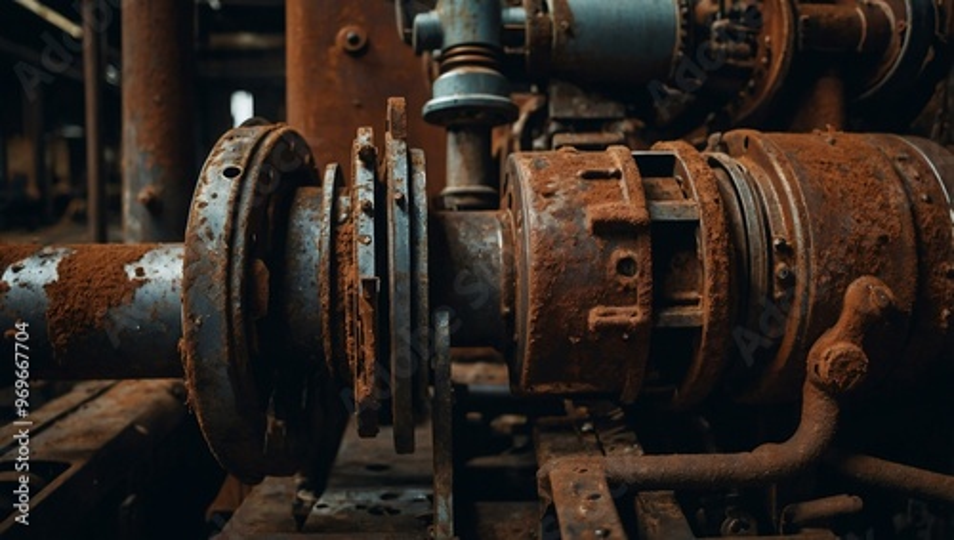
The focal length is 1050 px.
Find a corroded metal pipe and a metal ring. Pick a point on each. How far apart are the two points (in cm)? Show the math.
Corroded metal pipe: at (720, 466), depth: about 126.4 cm
Metal ring: at (239, 292), depth: about 122.8 cm
Difference across the image: about 60.6 cm
Depth difference = 126.4 - 122.8 = 3.6 cm
Total distance = sqrt(difference across the image^2 + depth difference^2) = sqrt(60.6^2 + 3.6^2) = 60.7 cm
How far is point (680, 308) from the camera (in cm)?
127.8
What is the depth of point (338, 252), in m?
1.299
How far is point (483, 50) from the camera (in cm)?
176.3
